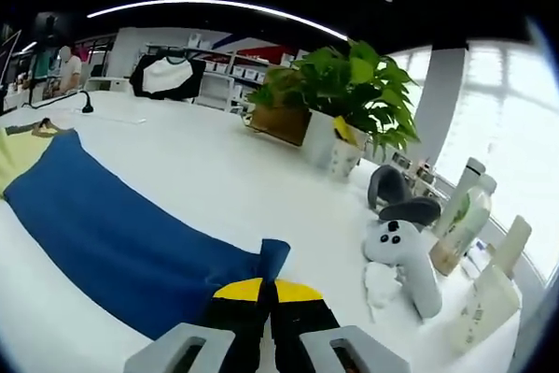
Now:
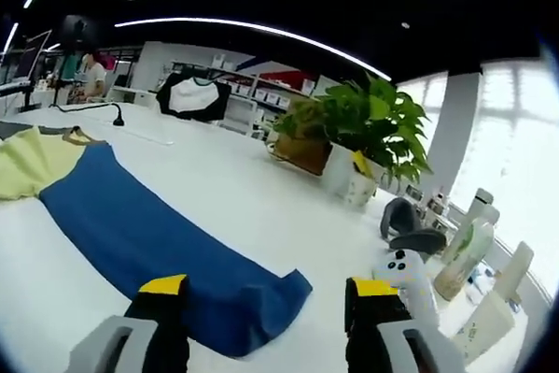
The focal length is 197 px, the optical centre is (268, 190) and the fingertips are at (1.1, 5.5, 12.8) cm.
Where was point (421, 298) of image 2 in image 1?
[421, 275]
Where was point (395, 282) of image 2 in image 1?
[389, 258]
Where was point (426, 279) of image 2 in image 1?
[424, 253]
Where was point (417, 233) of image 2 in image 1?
[409, 202]
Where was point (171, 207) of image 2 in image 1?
[134, 189]
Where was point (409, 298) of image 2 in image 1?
[407, 276]
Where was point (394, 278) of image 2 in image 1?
[388, 253]
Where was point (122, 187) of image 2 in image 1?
[86, 175]
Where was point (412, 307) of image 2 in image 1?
[410, 285]
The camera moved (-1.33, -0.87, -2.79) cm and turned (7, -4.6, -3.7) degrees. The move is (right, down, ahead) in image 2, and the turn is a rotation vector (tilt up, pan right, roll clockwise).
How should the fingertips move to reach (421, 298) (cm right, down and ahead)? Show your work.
In image 1: (421, 275)
Lens distortion: too large to triangulate
Depth by eye ≈ 13.9 cm
Right of the camera ≈ 16.4 cm
Down from the camera ≈ 11.7 cm
From the fingertips = (right, down, depth) − fingertips = (16.4, 11.7, 13.9) − (1.1, 5.5, 12.8) = (15.3, 6.2, 1.1) cm
If I closed now, would that point be between the fingertips? no
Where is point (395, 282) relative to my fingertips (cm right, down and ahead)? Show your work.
In image 1: (389, 258)
Lens distortion: too large to triangulate
Depth by eye ≈ 17.6 cm
Right of the camera ≈ 14.7 cm
Down from the camera ≈ 10.8 cm
From the fingertips = (right, down, depth) − fingertips = (14.7, 10.8, 17.6) − (1.1, 5.5, 12.8) = (13.6, 5.3, 4.8) cm
If I closed now, would that point be between the fingertips? no
